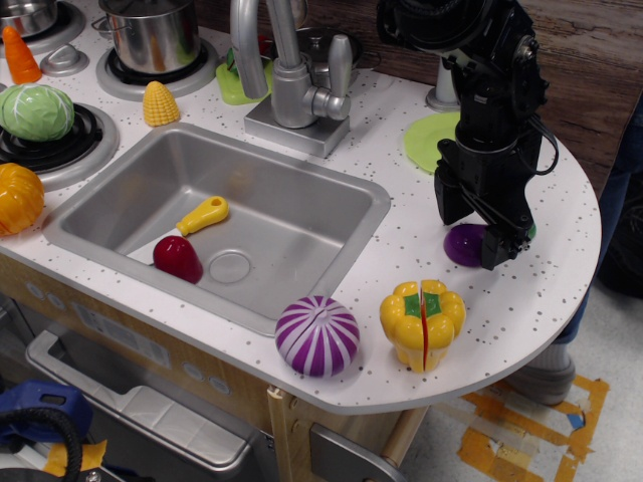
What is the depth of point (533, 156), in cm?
41.1
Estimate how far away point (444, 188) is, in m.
0.459
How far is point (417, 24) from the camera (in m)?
0.274
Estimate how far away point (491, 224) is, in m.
0.423
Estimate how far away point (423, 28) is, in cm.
27.8
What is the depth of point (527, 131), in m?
0.389
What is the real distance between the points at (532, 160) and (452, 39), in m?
0.163
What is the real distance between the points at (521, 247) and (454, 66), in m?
0.132
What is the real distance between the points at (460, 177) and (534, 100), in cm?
7.7
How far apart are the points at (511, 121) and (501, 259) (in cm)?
11.7
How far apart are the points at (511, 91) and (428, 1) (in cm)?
13.0
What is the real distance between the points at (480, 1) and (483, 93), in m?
0.098
